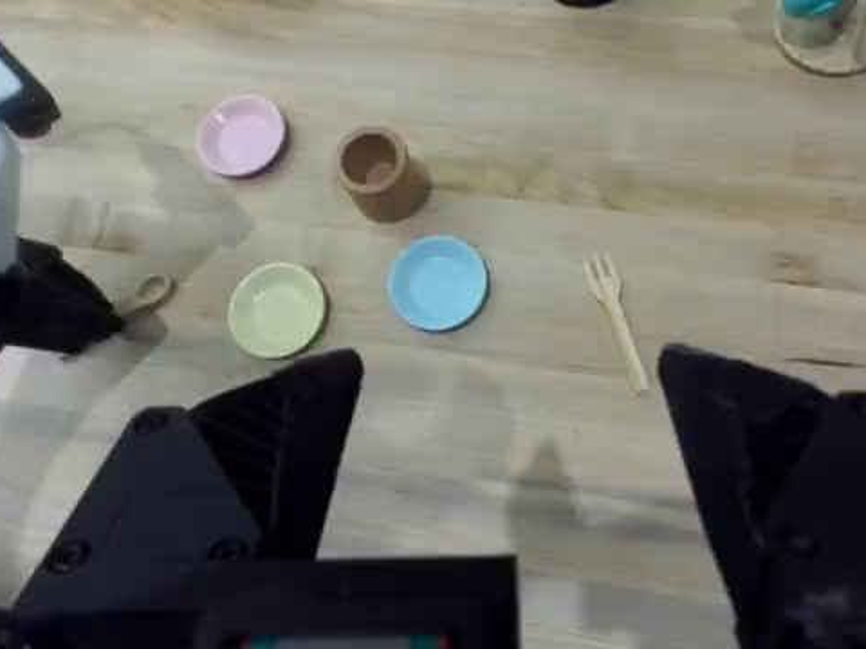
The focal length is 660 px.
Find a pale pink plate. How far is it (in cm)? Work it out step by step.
Location: (240, 136)
Edge pixels: (197, 136), (285, 136)
Apparent size = 285 - 197 = 88 px
Real size ~ 8.1 cm
Distance from the camera = focal length * real size / apparent size = 660 * 8.1 / 88 = 60.8 cm
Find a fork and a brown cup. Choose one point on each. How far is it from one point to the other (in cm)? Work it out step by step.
Fork: pixel (601, 276), depth ~ 51.9 cm
Brown cup: pixel (385, 181), depth ~ 49.7 cm
Gap across the image ~ 18.1 cm
Depth gap = 51.9 - 49.7 = 2.2 cm
Distance = sqrt(gap across the image**2 + depth gap**2) = sqrt(18.1**2 + 2.2**2) = 18.2 cm
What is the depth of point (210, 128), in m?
0.59
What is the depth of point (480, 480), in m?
0.49
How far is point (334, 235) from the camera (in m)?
0.55
